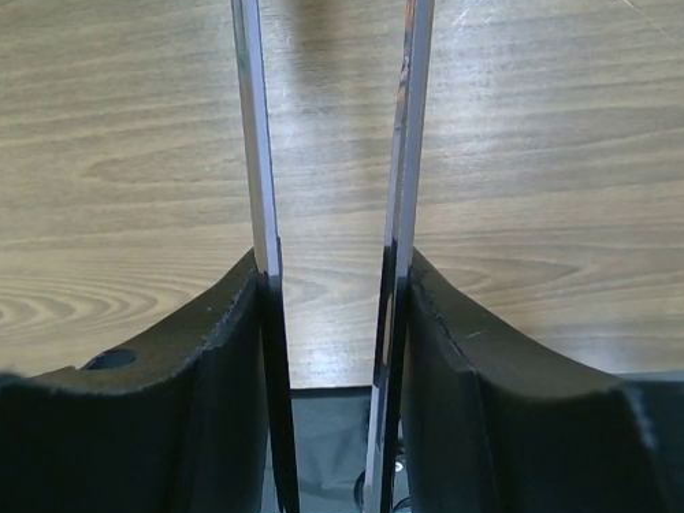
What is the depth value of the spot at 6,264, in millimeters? 266 millimeters
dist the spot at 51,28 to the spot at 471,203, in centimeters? 19.2 centimeters
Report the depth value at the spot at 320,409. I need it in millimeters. 310 millimeters
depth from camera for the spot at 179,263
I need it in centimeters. 26.5 centimeters
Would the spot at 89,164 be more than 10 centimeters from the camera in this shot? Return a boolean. True
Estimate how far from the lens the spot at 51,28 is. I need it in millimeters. 210 millimeters
